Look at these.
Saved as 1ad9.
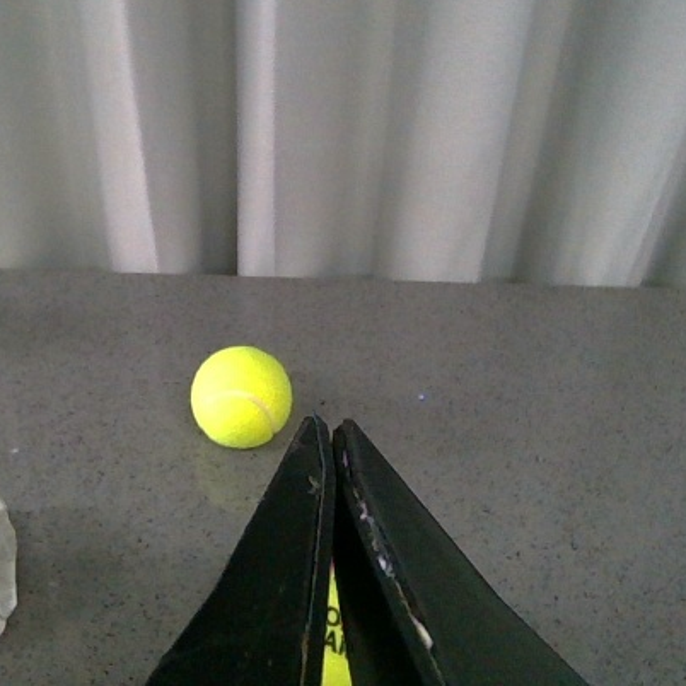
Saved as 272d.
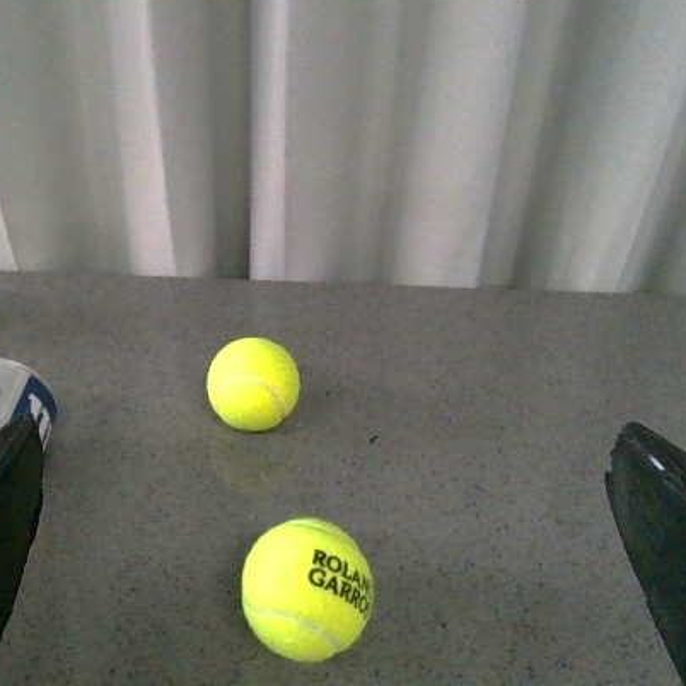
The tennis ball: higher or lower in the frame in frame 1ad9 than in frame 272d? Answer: higher
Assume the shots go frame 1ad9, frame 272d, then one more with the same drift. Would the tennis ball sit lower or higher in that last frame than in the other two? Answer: lower
